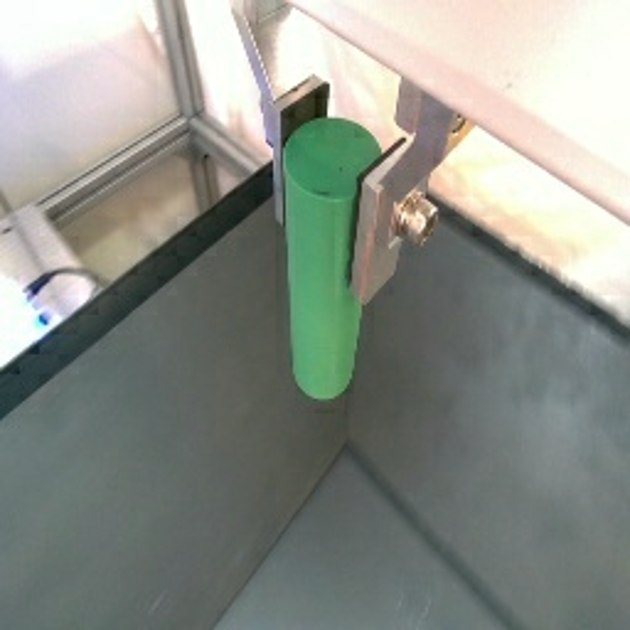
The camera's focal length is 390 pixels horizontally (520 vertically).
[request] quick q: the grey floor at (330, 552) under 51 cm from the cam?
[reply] yes
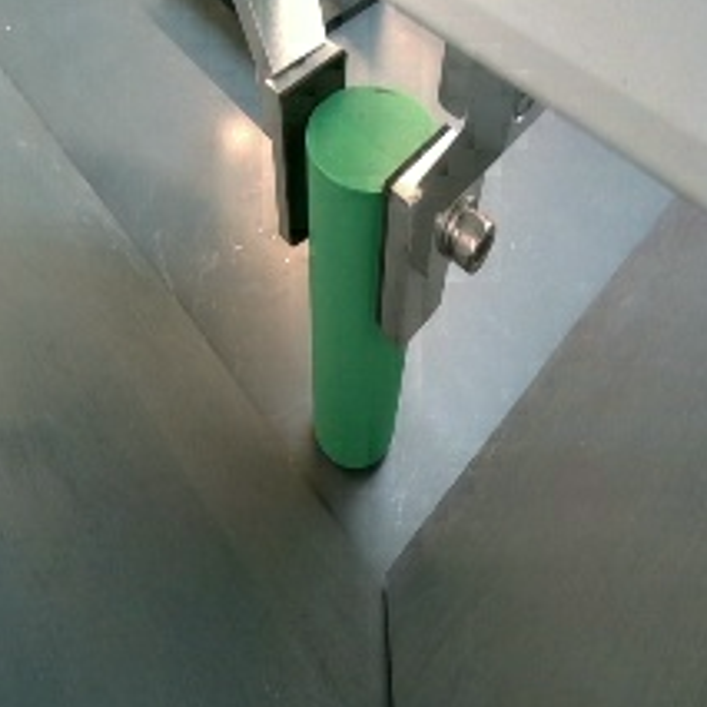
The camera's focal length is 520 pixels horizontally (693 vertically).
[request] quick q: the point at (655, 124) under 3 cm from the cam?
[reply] no
